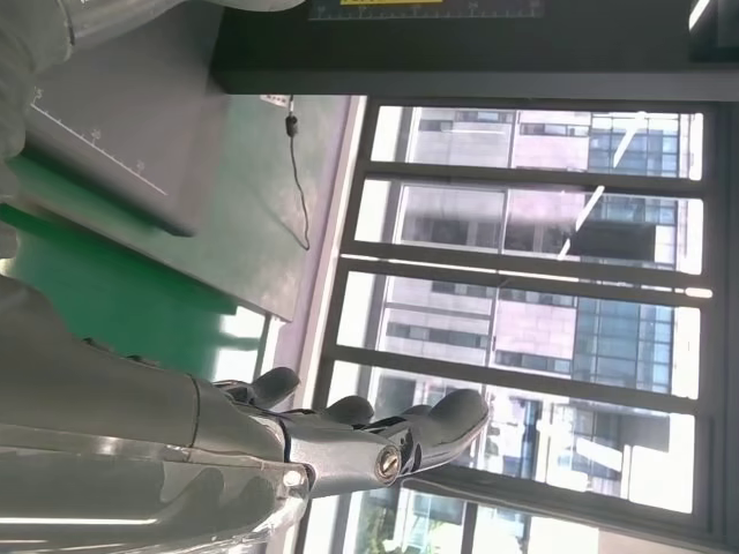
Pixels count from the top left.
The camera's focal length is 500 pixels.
Q: dist the spot at pixel (569, 129) to the spot at pixel (678, 418)?
A) 5 ft
B) 2 ft
C) 1 ft
A: A)
Q: I'm trying to figure out how much farther back the spot at pixel (678, 418) is than the spot at pixel (68, 287). Any idea?
A) 3 ft
B) 6 ft
A: B)
Q: Of the spot at pixel (58, 95) and the spot at pixel (208, 105), which is a longer way from the camera?
A) the spot at pixel (208, 105)
B) the spot at pixel (58, 95)
A: A)
Q: How much extra distance from the camera does the spot at pixel (569, 129) have compared with the spot at pixel (714, 383)?
A) 2 ft
B) 4 ft
C) 8 ft
D) 17 ft
A: A)
Q: Measure the straight-line distance from the spot at pixel (58, 95) to the spot at pixel (603, 263).
A) 4 ft
B) 9 ft
A: B)
Q: Estimate the distance between the camera and the spot at pixel (603, 263).
A) 9 ft
B) 5 ft
A: A)
